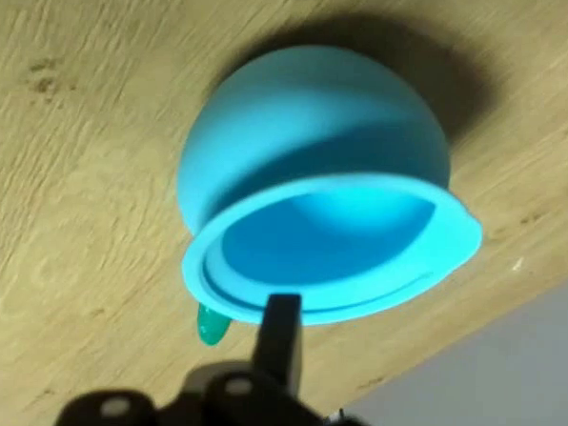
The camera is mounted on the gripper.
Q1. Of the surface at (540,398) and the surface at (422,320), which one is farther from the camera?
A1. the surface at (540,398)

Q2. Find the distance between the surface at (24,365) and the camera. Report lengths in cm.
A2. roughly 44.1 centimeters

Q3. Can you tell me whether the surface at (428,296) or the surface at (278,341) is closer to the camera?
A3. the surface at (278,341)

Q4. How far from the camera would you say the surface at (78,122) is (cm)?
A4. roughly 27.5 centimeters

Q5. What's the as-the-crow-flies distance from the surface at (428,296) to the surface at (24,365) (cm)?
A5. roughly 25.6 centimeters

